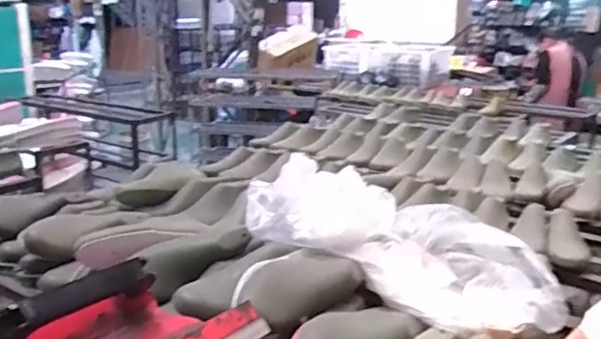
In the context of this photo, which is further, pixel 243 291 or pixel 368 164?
pixel 368 164

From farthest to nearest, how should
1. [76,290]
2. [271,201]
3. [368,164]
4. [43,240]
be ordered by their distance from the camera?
[368,164], [43,240], [271,201], [76,290]

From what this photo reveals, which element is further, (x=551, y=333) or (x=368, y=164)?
(x=368, y=164)

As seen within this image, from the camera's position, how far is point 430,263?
93.9cm

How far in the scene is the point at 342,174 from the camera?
0.978 meters

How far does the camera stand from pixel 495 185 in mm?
1650

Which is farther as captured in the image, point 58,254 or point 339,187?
point 58,254

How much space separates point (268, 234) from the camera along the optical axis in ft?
3.320

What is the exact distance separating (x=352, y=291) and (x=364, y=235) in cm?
9.7

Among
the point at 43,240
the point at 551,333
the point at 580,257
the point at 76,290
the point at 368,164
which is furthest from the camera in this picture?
the point at 368,164

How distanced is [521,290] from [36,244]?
2.868ft

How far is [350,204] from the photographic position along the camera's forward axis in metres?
0.956

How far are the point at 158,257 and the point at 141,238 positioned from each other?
92 mm

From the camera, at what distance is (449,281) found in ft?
3.062

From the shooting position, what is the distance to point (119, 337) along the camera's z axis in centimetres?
52.8

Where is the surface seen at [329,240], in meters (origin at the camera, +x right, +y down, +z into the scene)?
(0.044, 0.111, 0.897)

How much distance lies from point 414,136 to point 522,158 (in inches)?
14.62

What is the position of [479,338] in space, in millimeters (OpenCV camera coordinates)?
(243, 230, 803)

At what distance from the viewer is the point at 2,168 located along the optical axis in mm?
1967

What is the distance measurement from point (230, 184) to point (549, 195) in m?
0.829

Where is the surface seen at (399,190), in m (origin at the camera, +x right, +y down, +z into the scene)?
(0.248, 0.052, 1.464)

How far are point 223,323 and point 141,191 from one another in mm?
869

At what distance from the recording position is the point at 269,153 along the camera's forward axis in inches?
71.68
